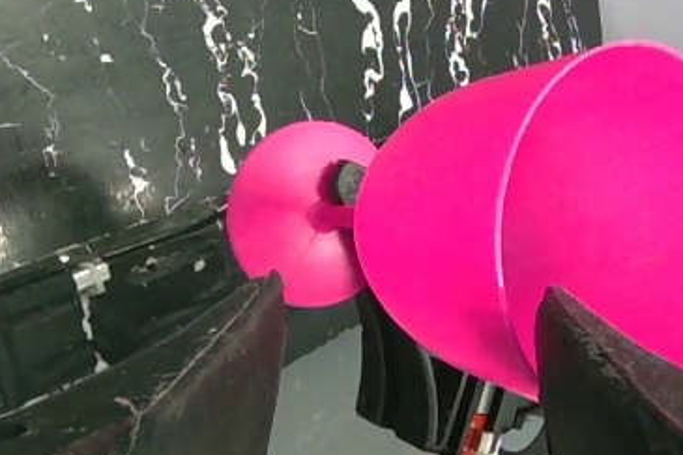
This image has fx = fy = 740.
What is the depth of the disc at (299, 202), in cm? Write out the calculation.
True size ≈ 7.2 cm
Edge pixels: (292, 304), (305, 121)
Apparent size = √((305 - 292)² + (304 - 121)²) = 183 px
Depth = focal length · true size / apparent size = 740 · 7.2 / 183 = 29.1 cm
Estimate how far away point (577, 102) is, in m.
0.181
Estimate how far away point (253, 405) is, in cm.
12.0
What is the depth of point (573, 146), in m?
0.193
